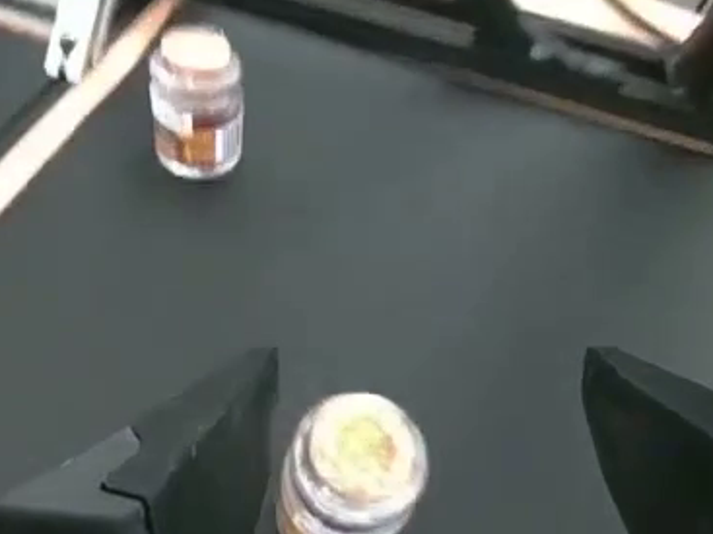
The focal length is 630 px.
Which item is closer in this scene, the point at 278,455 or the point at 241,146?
the point at 278,455

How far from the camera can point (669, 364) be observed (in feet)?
0.927

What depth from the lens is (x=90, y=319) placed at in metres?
0.250

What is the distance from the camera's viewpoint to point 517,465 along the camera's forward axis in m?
0.240

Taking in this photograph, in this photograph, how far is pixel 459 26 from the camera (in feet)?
1.329

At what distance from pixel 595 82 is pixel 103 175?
28.9cm

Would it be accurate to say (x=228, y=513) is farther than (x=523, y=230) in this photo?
No

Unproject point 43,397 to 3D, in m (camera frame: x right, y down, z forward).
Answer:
(-0.111, 0.046, 0.227)

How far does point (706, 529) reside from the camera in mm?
73

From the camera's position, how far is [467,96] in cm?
38.4

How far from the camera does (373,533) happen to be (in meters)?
0.180

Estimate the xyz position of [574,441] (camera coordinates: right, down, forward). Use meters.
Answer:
(0.087, 0.070, 0.250)

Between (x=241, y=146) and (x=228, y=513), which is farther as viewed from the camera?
(x=241, y=146)

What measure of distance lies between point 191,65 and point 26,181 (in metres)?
0.094

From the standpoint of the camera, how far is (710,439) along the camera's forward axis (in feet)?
0.240

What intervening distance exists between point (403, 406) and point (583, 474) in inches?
2.92

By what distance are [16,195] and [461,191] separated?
211 millimetres

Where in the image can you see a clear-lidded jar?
[354, 476]
